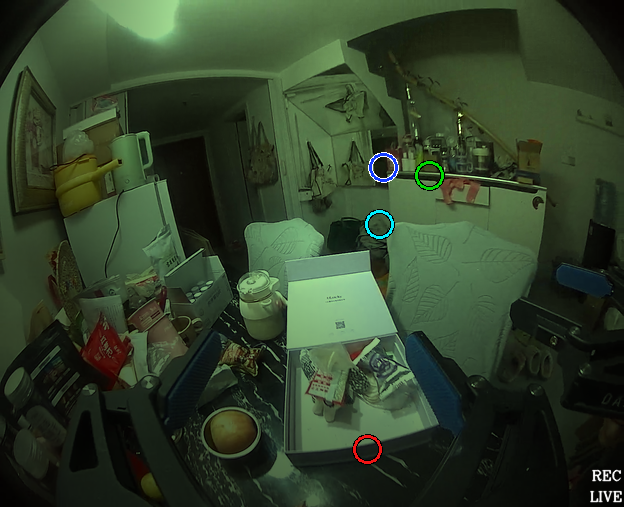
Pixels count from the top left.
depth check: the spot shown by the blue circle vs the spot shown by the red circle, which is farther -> Ranking the spot shown by the blue circle and the spot shown by the red circle by depth, the farther comes out as the spot shown by the blue circle.
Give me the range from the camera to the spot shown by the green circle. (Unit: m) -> From the lens, the spot shown by the green circle is about 1.41 m away.
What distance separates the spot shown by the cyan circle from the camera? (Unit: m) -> In this image, the depth of the spot shown by the cyan circle is roughly 2.17 m.
